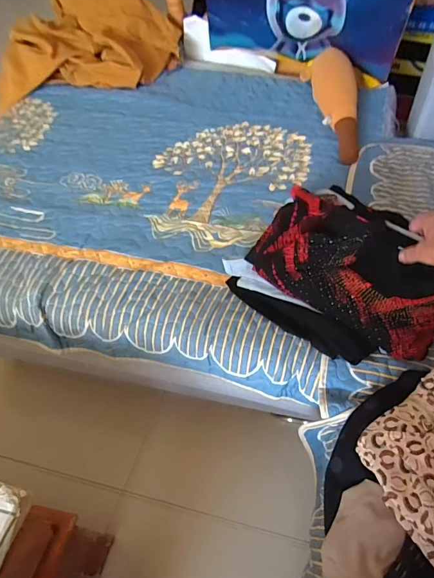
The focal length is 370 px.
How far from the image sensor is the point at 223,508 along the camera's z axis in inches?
30.37

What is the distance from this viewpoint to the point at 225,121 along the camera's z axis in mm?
954

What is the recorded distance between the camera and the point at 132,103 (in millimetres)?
1019

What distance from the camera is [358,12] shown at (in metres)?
0.862

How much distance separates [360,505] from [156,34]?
1.155m

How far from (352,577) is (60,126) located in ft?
3.487

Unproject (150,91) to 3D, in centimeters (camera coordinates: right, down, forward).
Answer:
(-14.6, -45.4, 104.2)

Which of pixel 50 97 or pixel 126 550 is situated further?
pixel 50 97

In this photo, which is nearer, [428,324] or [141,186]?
[428,324]

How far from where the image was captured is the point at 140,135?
0.936 metres

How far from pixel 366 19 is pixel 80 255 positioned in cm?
76.6

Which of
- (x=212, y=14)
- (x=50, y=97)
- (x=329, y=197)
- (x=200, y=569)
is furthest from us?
(x=50, y=97)

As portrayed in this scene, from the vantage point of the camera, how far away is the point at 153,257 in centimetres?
70.5

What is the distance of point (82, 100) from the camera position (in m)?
1.055

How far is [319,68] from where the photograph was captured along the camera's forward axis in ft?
3.049

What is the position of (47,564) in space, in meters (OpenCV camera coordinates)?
(-0.247, 0.403, 0.506)

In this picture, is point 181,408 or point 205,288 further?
point 181,408

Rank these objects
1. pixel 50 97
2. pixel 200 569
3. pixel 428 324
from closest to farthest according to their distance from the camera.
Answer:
pixel 428 324
pixel 200 569
pixel 50 97

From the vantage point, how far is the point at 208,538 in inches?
29.23

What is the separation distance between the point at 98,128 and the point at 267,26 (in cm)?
43.3

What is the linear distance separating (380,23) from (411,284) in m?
0.650

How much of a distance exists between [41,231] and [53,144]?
0.892 feet

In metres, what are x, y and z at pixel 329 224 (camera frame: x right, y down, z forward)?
(0.177, -0.093, 0.581)
